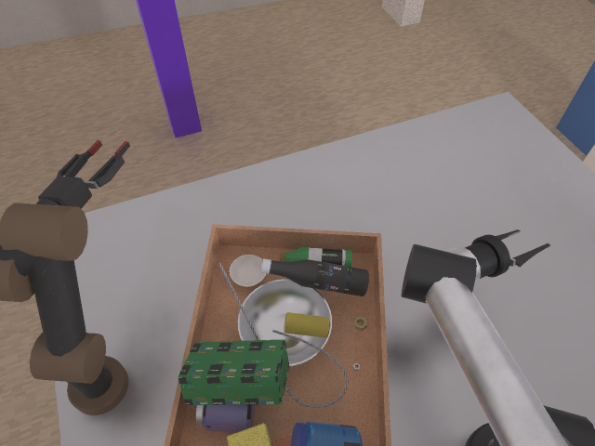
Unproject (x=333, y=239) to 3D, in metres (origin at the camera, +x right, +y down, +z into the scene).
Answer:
(0.086, 0.039, 1.128)

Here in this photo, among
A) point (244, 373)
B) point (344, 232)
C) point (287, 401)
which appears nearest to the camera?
point (244, 373)

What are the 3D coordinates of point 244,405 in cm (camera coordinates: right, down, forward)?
(-9.6, 33.5, 87.0)

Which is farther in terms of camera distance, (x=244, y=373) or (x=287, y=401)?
(x=287, y=401)

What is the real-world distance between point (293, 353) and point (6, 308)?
1504 mm

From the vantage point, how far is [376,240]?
1119 mm

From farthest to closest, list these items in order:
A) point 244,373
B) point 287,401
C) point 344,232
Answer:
point 344,232 > point 287,401 > point 244,373

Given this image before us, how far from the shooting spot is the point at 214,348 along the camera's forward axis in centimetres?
90.1

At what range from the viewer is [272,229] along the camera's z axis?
1118 millimetres

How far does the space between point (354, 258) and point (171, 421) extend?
1.787ft

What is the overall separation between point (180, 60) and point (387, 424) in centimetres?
190.0

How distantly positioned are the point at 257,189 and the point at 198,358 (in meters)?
0.542

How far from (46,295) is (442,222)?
0.917 m

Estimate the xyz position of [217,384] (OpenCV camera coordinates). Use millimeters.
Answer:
(-141, 284, 836)

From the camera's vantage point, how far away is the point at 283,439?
866mm

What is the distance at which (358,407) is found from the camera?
37.16 inches

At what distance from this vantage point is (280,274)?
3.320 ft

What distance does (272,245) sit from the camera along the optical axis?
1.167 meters

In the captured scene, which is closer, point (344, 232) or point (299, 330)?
point (299, 330)

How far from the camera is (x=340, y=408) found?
94.3 centimetres

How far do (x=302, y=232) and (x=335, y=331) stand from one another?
0.782 feet

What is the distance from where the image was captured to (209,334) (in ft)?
3.404
